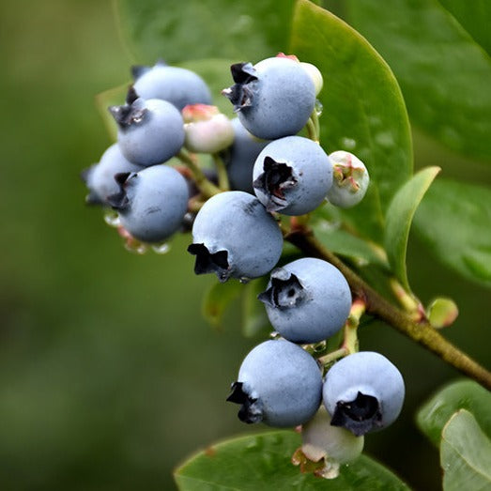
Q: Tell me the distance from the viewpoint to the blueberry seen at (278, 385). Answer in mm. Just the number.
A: 203
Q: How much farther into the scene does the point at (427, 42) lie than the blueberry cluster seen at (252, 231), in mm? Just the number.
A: 52
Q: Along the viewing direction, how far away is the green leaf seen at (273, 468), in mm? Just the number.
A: 231
